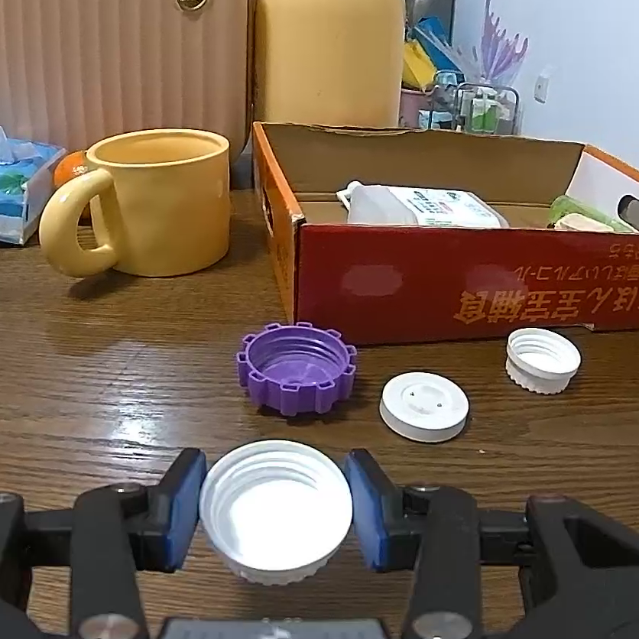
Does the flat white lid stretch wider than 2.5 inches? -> Nope
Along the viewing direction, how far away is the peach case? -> 17.1 inches
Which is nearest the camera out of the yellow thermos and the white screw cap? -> The white screw cap
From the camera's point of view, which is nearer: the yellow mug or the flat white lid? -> The flat white lid
